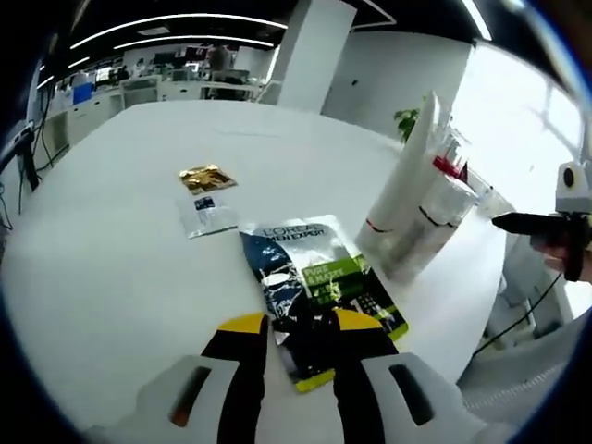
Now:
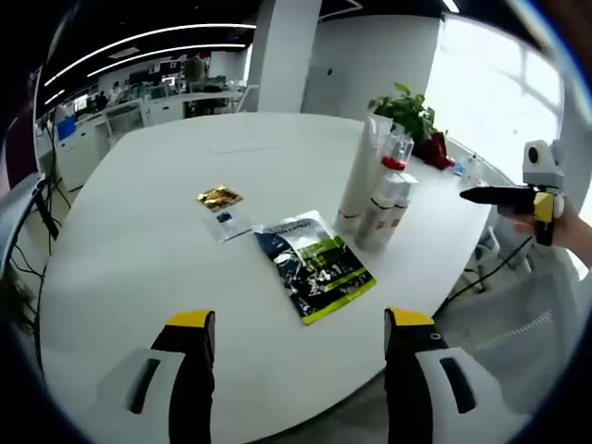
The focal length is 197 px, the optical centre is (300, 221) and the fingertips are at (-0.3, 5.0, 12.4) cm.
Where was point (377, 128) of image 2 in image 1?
[440, 117]
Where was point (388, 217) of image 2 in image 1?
[435, 239]
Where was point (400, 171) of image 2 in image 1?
[455, 179]
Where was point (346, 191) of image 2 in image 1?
[384, 194]
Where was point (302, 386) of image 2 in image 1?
out of view
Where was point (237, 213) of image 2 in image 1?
[222, 201]
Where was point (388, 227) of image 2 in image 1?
[431, 252]
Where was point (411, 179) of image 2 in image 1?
[469, 191]
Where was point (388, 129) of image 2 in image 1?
[448, 118]
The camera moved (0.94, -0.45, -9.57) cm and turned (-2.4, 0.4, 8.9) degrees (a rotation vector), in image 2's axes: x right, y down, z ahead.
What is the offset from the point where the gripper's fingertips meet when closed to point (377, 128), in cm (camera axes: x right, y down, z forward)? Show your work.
Match in image 1: (440, 117)
Lens distortion: too large to triangulate
Depth ≈ 21.3 cm
Right of the camera ≈ 9.7 cm
Down from the camera ≈ -11.8 cm
From the fingertips = (right, down, depth) − fingertips = (9.7, -11.8, 21.3) − (-0.3, 5.0, 12.4) = (10.0, -16.8, 8.9) cm
Would the fingertips close on that exact spot? no
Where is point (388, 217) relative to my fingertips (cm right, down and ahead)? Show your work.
Match in image 1: (435, 239)
Lens distortion: too large to triangulate
Depth ≈ 25.7 cm
Right of the camera ≈ 12.5 cm
Down from the camera ≈ -0.6 cm
From the fingertips = (right, down, depth) − fingertips = (12.5, -0.6, 25.7) − (-0.3, 5.0, 12.4) = (12.8, -5.6, 13.3) cm
Would the fingertips close on that exact spot? no
